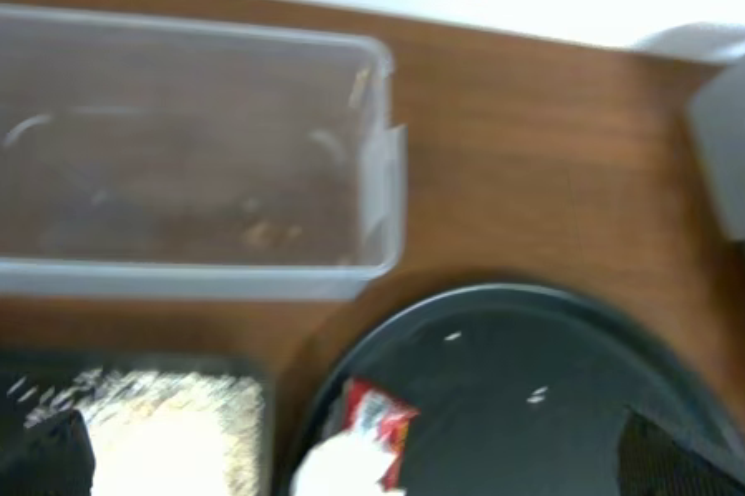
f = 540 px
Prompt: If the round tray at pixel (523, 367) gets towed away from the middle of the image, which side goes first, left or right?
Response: Right

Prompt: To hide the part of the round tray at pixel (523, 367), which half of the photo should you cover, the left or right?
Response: Right

